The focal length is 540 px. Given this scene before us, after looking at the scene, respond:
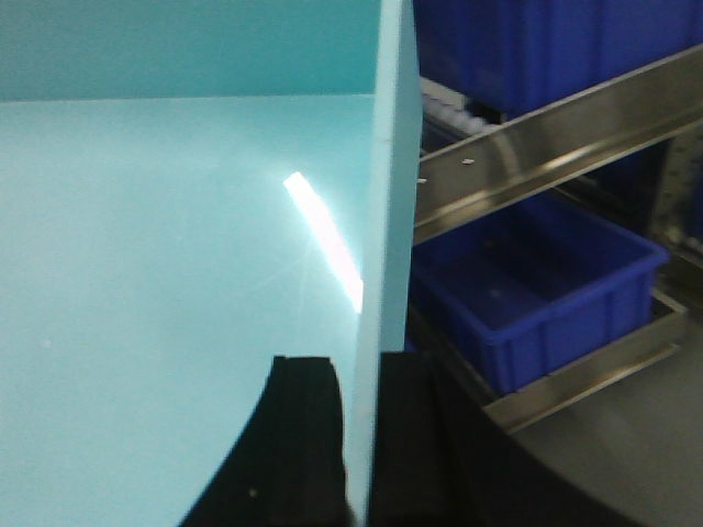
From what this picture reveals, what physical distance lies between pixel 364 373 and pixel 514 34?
0.567 meters

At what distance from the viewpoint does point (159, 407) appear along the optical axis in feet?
0.652

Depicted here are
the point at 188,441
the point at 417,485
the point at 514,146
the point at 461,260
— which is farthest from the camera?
the point at 461,260

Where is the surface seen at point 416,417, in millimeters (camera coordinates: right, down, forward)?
(11, 29, 93)

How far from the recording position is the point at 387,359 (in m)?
0.111

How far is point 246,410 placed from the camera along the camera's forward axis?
204 millimetres

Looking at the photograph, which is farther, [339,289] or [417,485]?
[339,289]

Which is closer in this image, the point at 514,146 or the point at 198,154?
the point at 198,154

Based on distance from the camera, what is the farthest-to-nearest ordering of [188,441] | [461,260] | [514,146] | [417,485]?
[461,260] > [514,146] > [188,441] > [417,485]

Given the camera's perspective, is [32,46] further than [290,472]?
Yes

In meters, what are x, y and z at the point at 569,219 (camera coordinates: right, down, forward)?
(0.387, -0.047, 0.974)

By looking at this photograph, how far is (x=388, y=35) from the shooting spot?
15.1cm

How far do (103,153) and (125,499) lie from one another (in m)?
0.142

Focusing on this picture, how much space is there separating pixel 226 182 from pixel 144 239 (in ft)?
0.134

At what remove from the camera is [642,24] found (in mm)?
584

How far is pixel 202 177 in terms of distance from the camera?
23.0cm

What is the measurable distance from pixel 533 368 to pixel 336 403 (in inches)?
35.31

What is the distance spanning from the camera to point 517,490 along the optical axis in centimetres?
6.9

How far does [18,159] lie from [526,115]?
1.707 feet

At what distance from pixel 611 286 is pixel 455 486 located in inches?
37.06

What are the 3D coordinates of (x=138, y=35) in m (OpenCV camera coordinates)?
(-0.089, -0.088, 0.231)

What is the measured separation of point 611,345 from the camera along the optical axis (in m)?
0.959

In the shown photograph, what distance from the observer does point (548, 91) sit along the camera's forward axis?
612mm
